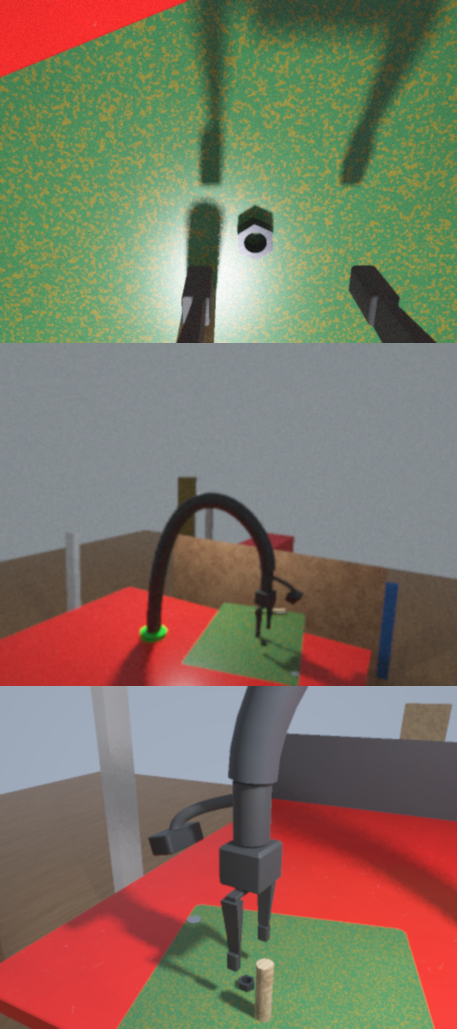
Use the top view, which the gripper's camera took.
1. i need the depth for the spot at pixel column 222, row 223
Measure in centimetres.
18.9 cm
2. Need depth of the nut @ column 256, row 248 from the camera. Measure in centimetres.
18.8 cm
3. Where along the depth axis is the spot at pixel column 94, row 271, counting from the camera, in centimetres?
19.7 cm
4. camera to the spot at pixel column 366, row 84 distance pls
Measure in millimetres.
168 mm
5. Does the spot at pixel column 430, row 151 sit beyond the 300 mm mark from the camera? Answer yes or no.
no
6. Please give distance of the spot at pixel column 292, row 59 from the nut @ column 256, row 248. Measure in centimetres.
10.4 cm
